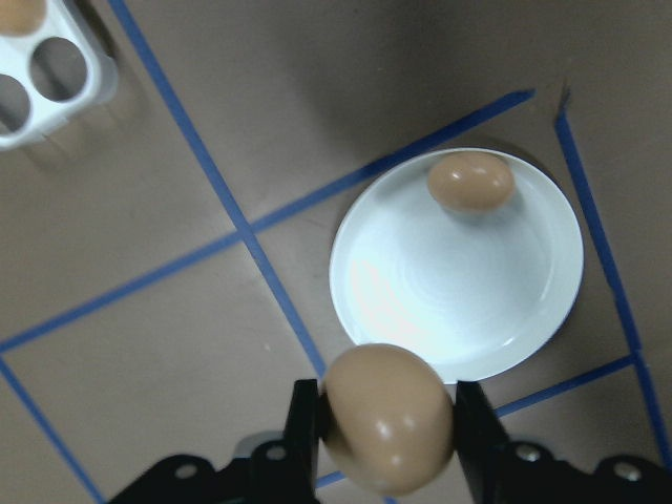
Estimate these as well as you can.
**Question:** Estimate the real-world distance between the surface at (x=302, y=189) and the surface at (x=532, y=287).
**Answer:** Looks like 18.4 cm.

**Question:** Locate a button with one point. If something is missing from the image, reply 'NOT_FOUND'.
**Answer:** NOT_FOUND

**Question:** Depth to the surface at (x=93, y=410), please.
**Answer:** It's about 39.8 cm away.

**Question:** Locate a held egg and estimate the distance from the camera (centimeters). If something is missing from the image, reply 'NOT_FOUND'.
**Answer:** (x=387, y=417), 13.6 cm

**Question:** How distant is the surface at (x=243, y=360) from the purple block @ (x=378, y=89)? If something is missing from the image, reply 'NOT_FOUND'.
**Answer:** NOT_FOUND

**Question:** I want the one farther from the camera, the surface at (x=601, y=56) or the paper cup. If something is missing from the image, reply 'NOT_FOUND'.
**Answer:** NOT_FOUND

